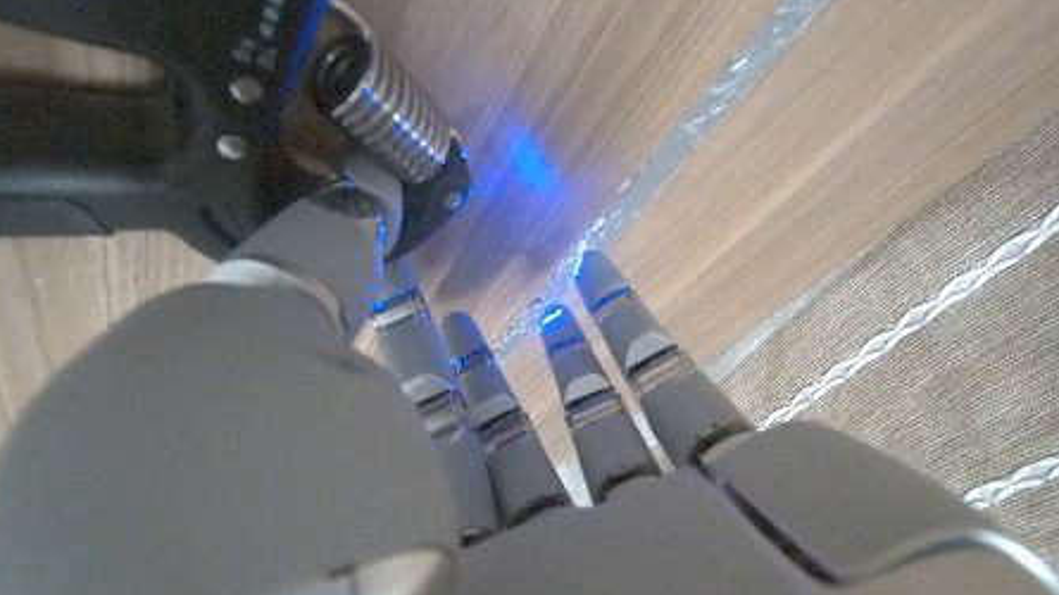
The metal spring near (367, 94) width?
1.5 centimeters
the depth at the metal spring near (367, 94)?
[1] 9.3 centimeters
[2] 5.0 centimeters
1
